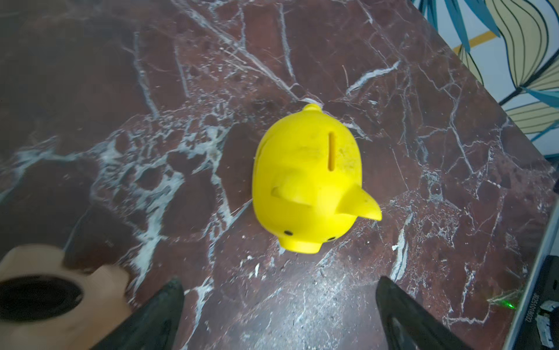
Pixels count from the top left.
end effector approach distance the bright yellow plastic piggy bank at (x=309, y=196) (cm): 5.0
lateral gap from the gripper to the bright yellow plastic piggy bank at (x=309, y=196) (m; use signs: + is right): 0.021
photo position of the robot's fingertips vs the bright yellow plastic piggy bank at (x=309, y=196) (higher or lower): lower
